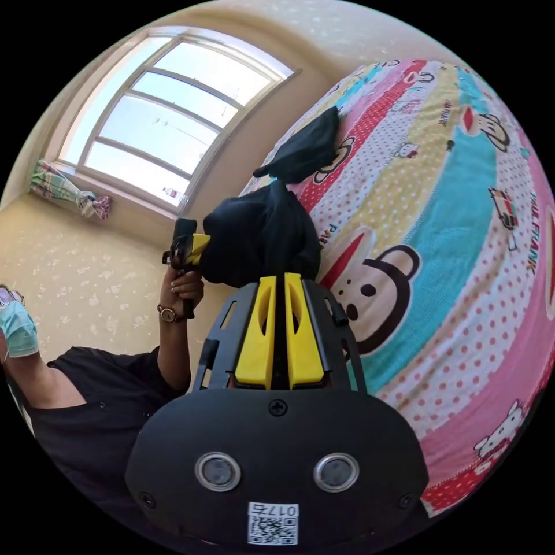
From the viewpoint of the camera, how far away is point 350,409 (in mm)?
42

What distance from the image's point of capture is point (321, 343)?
7.1 cm

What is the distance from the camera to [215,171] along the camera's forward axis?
1069 mm

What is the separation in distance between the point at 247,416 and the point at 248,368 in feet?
0.071

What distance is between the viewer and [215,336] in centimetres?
7.5

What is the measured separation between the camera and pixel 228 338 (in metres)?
0.074

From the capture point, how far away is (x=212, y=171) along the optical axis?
106.0 cm

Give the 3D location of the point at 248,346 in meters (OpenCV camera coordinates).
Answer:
(-0.014, 0.029, 0.071)

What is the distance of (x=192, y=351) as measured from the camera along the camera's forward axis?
869 mm

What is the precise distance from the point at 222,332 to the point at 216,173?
144.3 cm

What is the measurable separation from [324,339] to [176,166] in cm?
172.6

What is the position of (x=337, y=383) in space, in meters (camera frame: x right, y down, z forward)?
(0.024, 0.040, 0.055)

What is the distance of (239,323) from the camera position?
8.1 centimetres

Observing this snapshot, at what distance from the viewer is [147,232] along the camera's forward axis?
3.692 feet

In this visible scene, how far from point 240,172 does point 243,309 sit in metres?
1.419

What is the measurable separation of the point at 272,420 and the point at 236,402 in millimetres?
14

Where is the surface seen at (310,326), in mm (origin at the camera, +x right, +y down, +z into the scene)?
(16, 22, 80)
